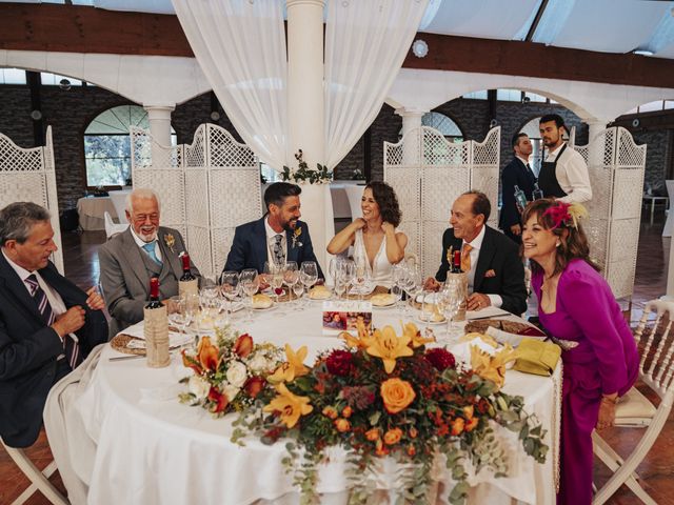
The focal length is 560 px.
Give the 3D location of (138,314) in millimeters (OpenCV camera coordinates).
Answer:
(-1007, 312, 2846)

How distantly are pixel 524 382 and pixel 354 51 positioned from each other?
3743mm

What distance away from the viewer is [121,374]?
1.86 m

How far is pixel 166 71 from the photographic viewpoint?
6.94 metres

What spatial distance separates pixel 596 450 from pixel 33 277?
8.43ft

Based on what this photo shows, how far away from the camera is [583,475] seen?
7.03 ft

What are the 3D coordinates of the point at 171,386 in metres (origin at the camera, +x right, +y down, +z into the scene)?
(-0.51, 0.41, 1.73)

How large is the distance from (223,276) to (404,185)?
3.52 metres

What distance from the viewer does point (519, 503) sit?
1635 millimetres

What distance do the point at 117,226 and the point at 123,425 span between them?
6.36m

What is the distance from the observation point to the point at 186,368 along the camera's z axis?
6.14 ft

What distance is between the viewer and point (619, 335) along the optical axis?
7.04 ft

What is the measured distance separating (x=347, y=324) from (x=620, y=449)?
1.85 m

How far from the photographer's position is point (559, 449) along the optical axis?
7.04 feet

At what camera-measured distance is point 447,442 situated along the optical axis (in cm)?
134

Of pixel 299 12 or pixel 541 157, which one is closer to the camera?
pixel 299 12

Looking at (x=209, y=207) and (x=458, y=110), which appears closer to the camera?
(x=209, y=207)

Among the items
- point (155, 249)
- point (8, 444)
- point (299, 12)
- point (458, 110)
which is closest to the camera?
point (8, 444)

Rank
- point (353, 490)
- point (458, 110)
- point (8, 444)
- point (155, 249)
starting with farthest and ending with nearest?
point (458, 110), point (155, 249), point (8, 444), point (353, 490)

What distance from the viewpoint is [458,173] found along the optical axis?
558cm

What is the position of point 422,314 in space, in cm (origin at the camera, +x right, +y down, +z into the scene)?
(36, 26, 232)

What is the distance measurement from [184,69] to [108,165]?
8121 millimetres
